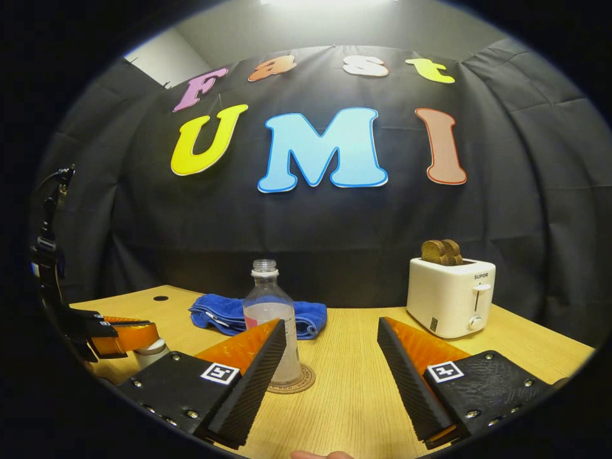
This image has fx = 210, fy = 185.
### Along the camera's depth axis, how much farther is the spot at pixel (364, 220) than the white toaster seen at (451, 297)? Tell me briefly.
Just about 24.4cm.

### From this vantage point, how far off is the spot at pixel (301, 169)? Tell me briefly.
Its depth is about 55.0cm.

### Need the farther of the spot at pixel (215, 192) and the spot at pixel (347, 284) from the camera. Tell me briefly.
I think the spot at pixel (215, 192).

